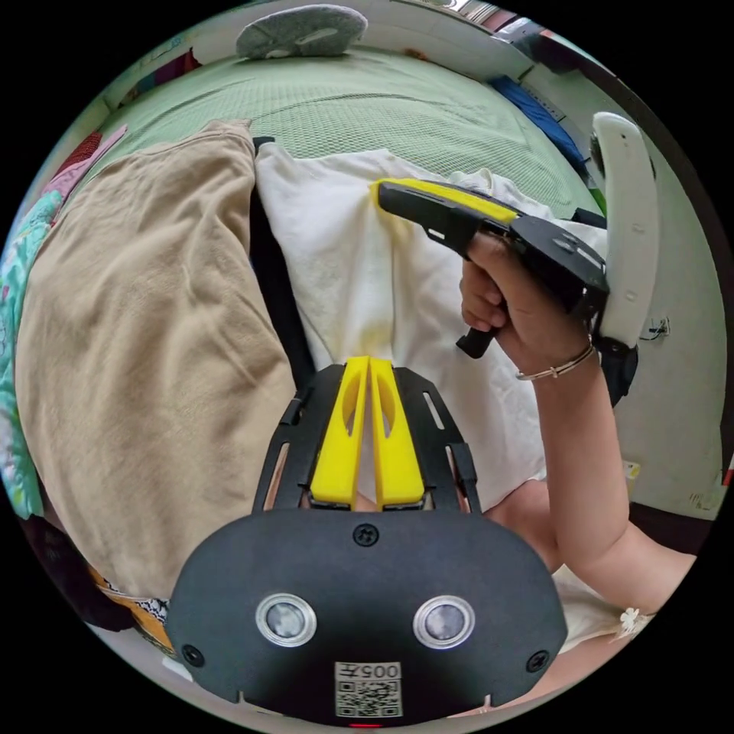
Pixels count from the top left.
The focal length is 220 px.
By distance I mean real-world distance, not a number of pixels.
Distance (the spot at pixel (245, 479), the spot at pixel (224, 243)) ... 6.4 in
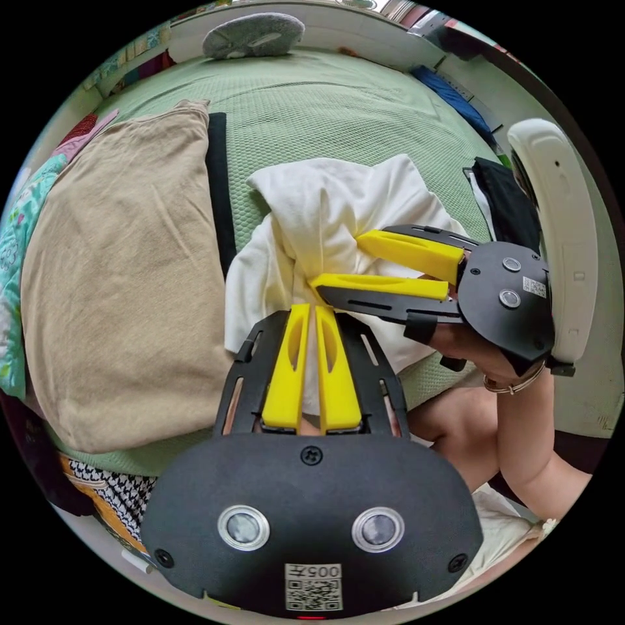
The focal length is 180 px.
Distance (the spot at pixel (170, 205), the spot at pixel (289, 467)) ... 8.3 in
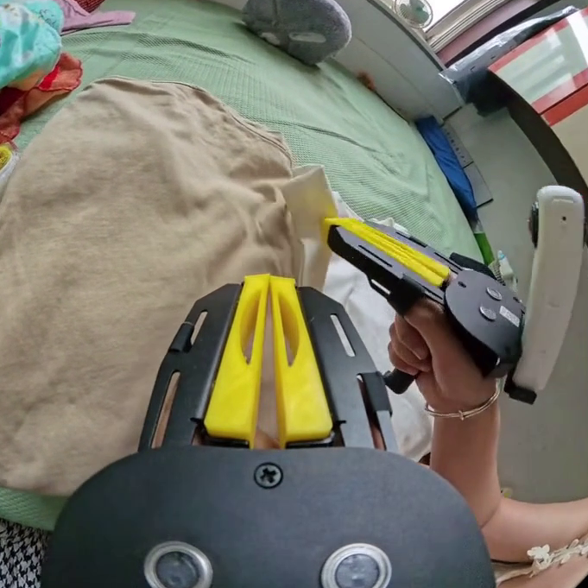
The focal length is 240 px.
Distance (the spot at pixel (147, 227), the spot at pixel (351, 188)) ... 21.2 in
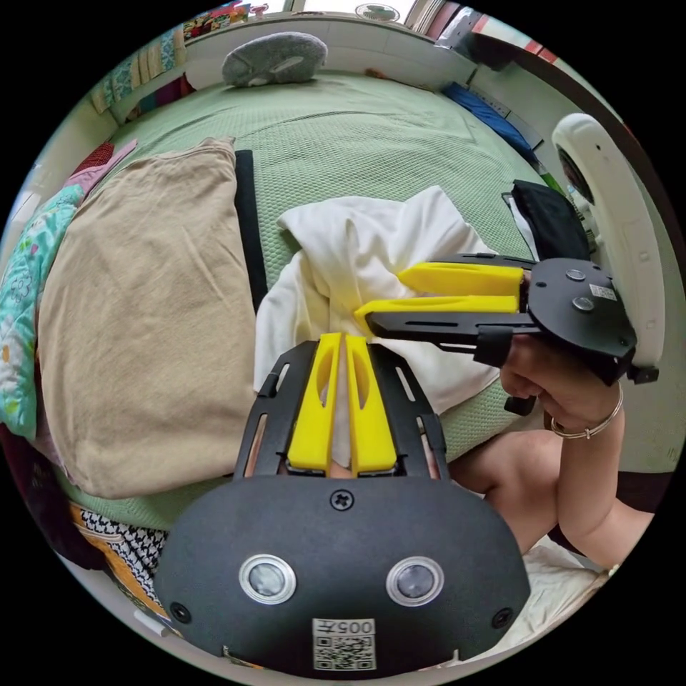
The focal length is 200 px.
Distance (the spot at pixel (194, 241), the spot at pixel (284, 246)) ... 4.9 in
